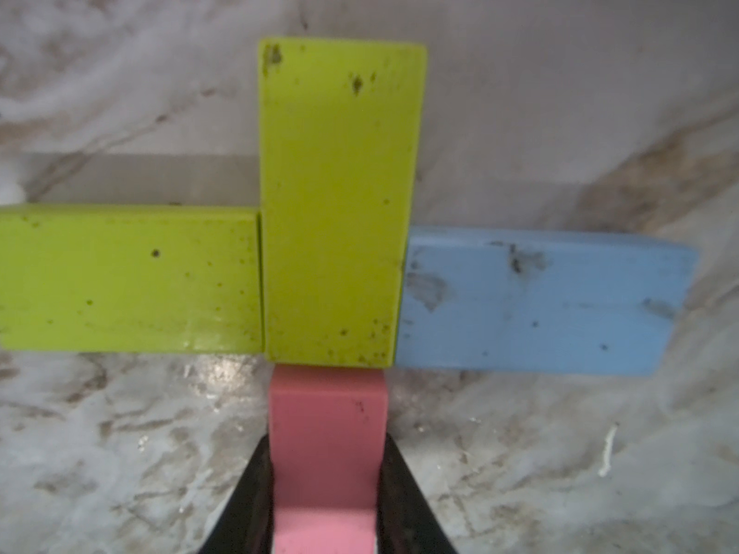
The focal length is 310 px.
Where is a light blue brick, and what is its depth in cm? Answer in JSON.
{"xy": [542, 302], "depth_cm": 6.6}
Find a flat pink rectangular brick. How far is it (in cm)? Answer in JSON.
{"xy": [327, 407], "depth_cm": 7.2}
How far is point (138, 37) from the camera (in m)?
0.07
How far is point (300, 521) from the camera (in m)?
0.08
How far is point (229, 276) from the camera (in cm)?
6.5
